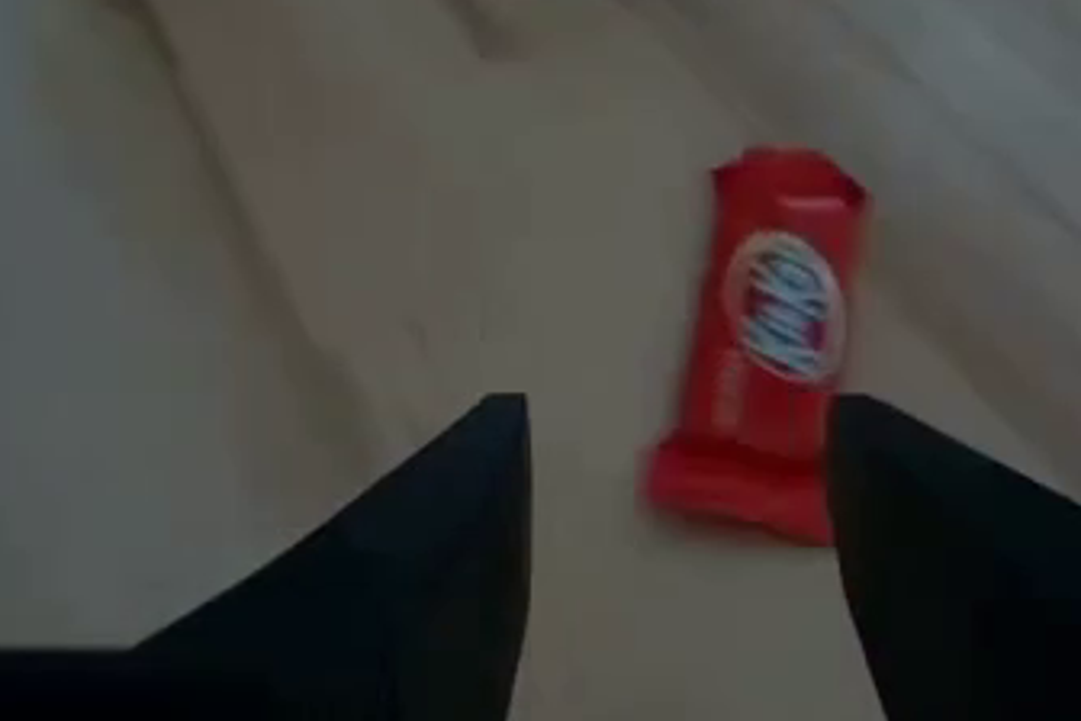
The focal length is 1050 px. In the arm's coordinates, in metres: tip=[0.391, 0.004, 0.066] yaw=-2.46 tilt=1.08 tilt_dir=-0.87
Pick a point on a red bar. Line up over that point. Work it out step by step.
Red bar: at (767, 342)
Where the gripper would land: (668, 694)
Gap right in the image ≈ 0.021 m
Gap up in the image ≈ 0.063 m
Image right, in the arm's axes = (cos(yaw), sin(yaw)) = (cos(-2.46), sin(-2.46)) = (-0.777, -0.630)
Image up, in the arm's axes = (-sin(yaw), cos(yaw)) = (0.630, -0.777)
Move = gap right * image right + gap up * image up = 0.021 * (-0.777, -0.630) + 0.063 * (0.630, -0.777) = (0.023, -0.062) m
New position = tip + move = (0.391, 0.004) + (0.023, -0.062) = (0.414, -0.058) m
Distance to move = sqrt(0.023^2 + (-0.062)^2) = 0.066 m
Lined up to begin with (within 0.02 m)? 0.066 >= 0.02, so no
